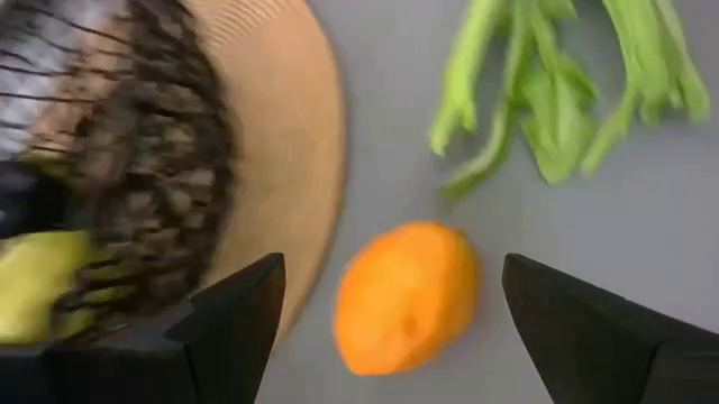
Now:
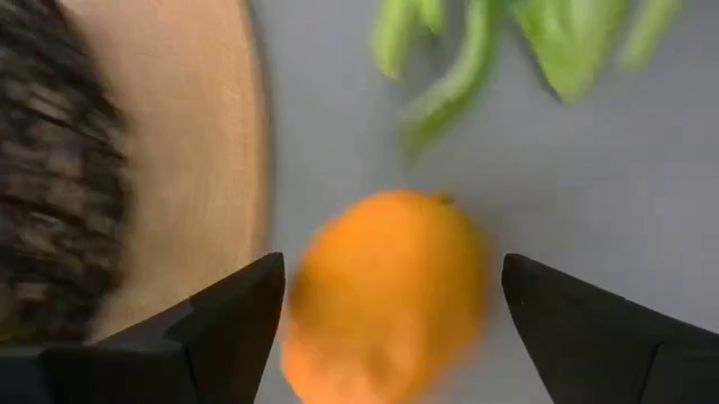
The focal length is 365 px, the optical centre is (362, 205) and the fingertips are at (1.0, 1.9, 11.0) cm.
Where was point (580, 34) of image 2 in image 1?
[562, 146]
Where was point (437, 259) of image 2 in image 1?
[455, 271]
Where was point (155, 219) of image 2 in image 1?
[245, 226]
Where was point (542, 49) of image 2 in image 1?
[537, 152]
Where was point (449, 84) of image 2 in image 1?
[475, 164]
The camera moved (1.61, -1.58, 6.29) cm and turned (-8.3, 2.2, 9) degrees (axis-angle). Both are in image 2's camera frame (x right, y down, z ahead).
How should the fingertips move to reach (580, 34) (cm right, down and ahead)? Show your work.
In image 1: (562, 146)
Lens distortion: small
With the camera's turn undone = (562, 146) rotated by (8.3, -2.2, -9) degrees = (536, 61)
Shift in x = 536 - 580 = -44 px
Pixels from centre = 536 - 362 = 174 px
Depth = (focal length × move right - pixels from centre × move ahead) / shift = (365 × 1.61 - 174 × 6.29) / (-44) = (587.65 - 1094.46) / (-44) = -506.81 / (-44) = 11.5 cm
Right of the camera = (x - centre x) × depth / focal length = (580 - 362) × 11.5 / 365 = 6.9 cm
Down from the camera = (y - centre y) × depth / focal length = (34 - 205) × 11.5 / 365 = -5.4 cm
Offset = (right, down, depth) - fingertips = (6.9, -5.4, 11.5) - (1.0, 1.9, 11.0) = (5.9, -7.3, 0.5) cm
Between the fingers? no
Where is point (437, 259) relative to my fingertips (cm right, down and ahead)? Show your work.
In image 1: (455, 271)
Lens distortion: small
With the camera's turn undone = (455, 271) rotated by (8.3, -2.2, -9) degrees = (444, 203)
Shift in y = 203 - 259 = -56 px
Pixels from centre = 203 - 205 = -2 px
Depth = (focal length × move down - pixels from centre × move ahead) / shift = (365 × (-1.58) - (-2) × 6.29) / (-56) = (-576.7 - (-12.58)) / (-56) = -564.12 / (-56) = 10.1 cm
Right of the camera = (x - centre x) × depth / focal length = (437 - 362) × 10.1 / 365 = 2.1 cm
Down from the camera = (y - centre y) × depth / focal length = (259 - 205) × 10.1 / 365 = 1.5 cm
Offset = (right, down, depth) - fingertips = (2.1, 1.5, 10.1) - (1.0, 1.9, 11.0) = (1.1, -0.4, -0.9) cm
Between the fingers? yes
